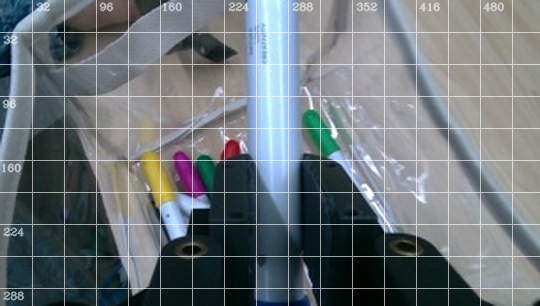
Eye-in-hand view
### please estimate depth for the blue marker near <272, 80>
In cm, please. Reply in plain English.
Somewhere near 9.7 cm.

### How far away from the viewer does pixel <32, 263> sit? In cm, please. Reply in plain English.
Around 33.0 cm.

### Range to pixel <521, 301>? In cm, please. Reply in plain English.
Around 32.6 cm.

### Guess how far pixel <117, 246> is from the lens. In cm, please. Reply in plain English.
32.4 cm or so.

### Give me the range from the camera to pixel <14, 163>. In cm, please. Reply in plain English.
The depth is 13.6 cm.

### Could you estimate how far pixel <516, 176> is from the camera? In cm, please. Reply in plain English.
Close to 36.0 cm.

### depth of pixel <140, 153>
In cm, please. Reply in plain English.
Around 34.6 cm.

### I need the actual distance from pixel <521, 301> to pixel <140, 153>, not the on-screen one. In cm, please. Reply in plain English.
They're about 34.8 cm apart.

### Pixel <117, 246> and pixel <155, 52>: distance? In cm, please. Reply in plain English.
That's roughly 18.5 cm.

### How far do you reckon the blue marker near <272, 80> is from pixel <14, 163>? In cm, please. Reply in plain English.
Straight line: 10.6 cm.

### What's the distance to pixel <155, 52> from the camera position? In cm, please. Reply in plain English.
Roughly 22.4 cm.

